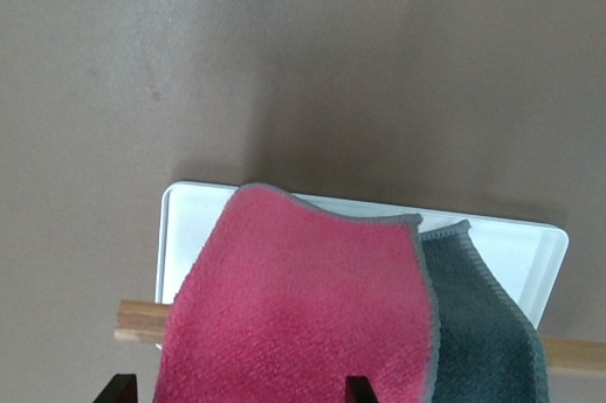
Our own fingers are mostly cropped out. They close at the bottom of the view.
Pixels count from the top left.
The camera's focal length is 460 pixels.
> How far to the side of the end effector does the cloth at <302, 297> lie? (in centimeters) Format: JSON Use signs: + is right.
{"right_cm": 2.3}
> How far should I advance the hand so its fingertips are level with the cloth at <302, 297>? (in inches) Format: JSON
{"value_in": 0.5}
